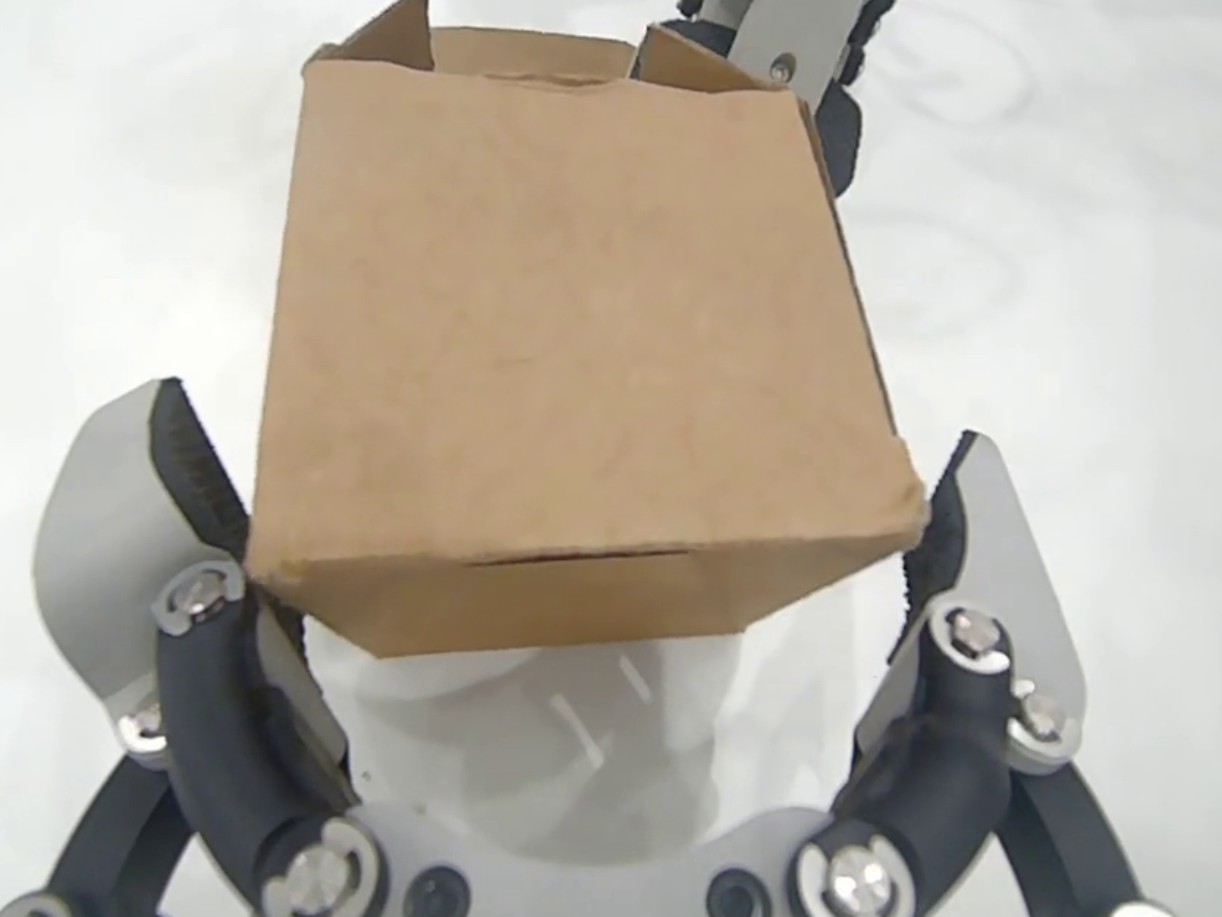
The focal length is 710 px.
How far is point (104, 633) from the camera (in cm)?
7.8
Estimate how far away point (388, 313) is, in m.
0.09
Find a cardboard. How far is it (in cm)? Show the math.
Position in the image: (575, 388)
Endpoints: (276, 308), (878, 378)
Size in the image = √((878 − 276)² + (378 − 308)²) = 606 px
Physical size ≈ 8.1 cm
Distance = focal length × physical size / size in the image = 710 × 8.1 / 606 = 9.5 cm
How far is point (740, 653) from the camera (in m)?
0.16
